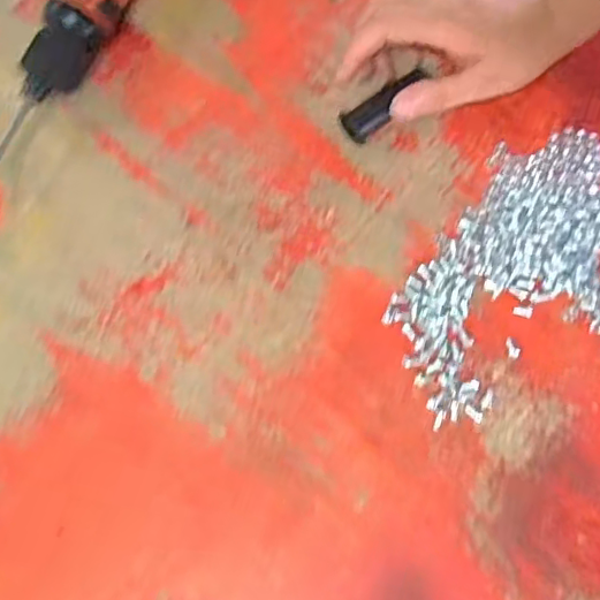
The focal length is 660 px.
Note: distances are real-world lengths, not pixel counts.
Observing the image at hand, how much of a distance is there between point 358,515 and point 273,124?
9.63 inches

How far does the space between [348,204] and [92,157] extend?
16.8cm

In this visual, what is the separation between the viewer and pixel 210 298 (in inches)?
16.05

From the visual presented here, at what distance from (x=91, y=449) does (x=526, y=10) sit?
14.23 inches

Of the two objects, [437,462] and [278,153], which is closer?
[437,462]

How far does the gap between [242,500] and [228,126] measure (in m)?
0.230

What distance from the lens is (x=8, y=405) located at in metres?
0.405

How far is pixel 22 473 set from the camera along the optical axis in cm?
39.6

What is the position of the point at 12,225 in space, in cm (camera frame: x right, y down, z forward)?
(-17.9, -4.8, 43.2)

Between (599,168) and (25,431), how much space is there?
379 millimetres

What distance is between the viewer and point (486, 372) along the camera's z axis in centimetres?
38.3

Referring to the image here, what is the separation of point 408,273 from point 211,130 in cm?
15.8

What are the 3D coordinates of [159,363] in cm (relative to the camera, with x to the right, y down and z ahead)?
(-8.1, 3.6, 40.3)

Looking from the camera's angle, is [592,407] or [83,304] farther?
[83,304]

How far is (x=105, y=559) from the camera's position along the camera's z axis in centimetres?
38.0

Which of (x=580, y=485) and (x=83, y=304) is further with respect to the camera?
(x=83, y=304)

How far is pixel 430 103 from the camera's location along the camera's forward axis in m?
0.389

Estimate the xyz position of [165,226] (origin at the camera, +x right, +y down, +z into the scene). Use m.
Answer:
(-0.083, -0.047, 0.421)

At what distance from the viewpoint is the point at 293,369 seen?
1.295ft

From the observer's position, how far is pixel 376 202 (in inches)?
16.12

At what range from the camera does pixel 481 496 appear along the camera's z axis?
37.2 centimetres
